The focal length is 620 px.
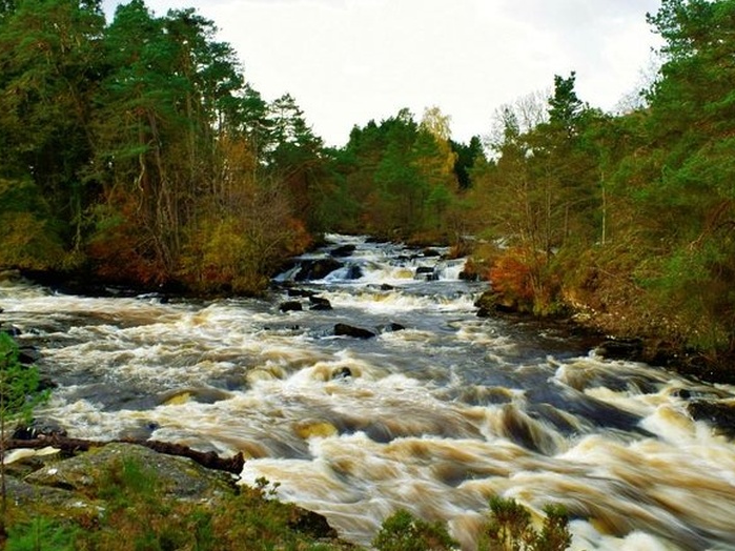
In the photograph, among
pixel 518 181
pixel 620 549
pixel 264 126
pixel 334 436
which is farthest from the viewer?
pixel 264 126

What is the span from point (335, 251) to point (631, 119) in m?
25.6

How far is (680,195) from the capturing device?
12.9m

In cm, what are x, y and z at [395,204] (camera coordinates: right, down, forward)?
(248, -622, 5479)

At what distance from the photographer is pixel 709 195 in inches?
500

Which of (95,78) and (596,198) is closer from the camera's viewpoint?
(596,198)

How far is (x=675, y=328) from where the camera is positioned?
590 inches

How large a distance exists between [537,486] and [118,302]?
19.7 meters

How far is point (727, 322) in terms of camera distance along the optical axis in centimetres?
1344

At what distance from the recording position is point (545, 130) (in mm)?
22071

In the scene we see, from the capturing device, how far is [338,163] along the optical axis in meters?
47.9

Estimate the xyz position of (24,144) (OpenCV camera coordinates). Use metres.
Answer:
(-16.73, -6.39, 30.11)

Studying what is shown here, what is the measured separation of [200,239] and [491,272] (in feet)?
42.4

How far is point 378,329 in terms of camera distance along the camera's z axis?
19294 millimetres

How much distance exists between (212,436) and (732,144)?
1073 centimetres

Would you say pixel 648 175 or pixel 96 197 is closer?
pixel 648 175

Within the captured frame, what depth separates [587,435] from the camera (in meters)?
10.9

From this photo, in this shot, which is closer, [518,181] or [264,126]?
[518,181]

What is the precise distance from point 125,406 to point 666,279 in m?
10.5

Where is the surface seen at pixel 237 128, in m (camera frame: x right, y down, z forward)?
(-7.88, -8.86, 37.55)

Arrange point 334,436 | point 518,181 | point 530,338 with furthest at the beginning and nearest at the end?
point 518,181 > point 530,338 > point 334,436

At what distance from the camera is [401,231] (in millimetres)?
53486

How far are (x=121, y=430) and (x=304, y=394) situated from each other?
381 cm
